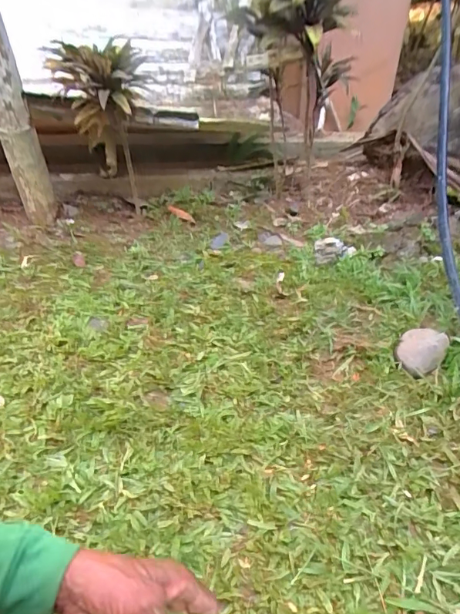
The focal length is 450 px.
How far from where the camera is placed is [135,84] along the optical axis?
966 millimetres

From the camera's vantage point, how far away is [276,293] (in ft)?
2.979

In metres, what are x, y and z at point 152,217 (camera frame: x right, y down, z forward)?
(-0.196, -0.219, 1.192)

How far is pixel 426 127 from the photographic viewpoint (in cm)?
120.5

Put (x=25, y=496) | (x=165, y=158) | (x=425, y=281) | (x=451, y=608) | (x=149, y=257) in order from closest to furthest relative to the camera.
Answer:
(x=451, y=608) → (x=25, y=496) → (x=425, y=281) → (x=149, y=257) → (x=165, y=158)

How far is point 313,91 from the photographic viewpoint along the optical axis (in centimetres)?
125.3

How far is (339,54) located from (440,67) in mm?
266

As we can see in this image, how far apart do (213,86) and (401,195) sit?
22.28 inches

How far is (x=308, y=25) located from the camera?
943 mm

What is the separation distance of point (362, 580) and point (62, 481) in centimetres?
39.3

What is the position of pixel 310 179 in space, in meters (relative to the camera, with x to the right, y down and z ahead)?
(0.227, -0.344, 1.289)

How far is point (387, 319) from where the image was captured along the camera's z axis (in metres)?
0.817

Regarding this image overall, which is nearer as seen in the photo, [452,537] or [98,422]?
[452,537]

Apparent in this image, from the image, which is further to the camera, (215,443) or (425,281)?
(425,281)

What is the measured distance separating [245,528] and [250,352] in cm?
31.9

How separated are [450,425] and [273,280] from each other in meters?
0.462

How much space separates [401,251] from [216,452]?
63.3 centimetres

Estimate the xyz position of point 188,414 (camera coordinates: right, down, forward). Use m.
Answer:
(-0.062, 0.164, 0.665)

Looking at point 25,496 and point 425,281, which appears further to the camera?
point 425,281

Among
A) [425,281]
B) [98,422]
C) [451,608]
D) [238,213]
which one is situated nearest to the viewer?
[451,608]

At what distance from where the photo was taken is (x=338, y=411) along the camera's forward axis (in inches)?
25.60

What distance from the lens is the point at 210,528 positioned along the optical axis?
514mm

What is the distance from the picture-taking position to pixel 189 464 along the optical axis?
1.938 ft
